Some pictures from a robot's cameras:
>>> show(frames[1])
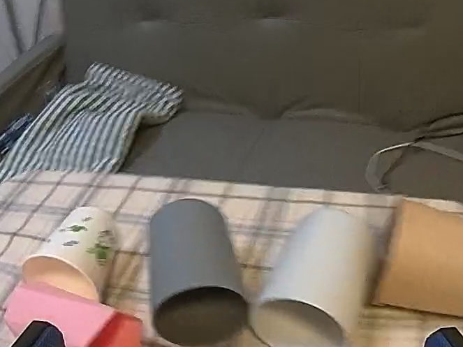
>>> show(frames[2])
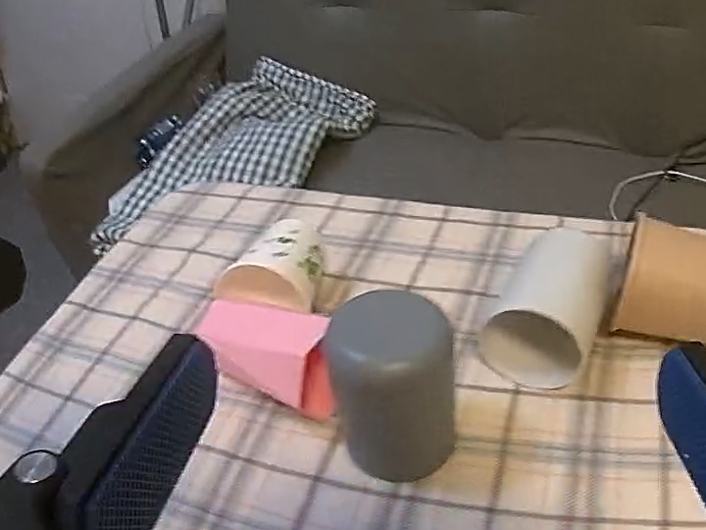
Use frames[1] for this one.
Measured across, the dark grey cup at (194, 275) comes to 0.066 meters.
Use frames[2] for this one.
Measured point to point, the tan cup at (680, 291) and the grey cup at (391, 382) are 0.204 meters apart.
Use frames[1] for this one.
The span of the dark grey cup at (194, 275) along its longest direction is 0.115 meters.
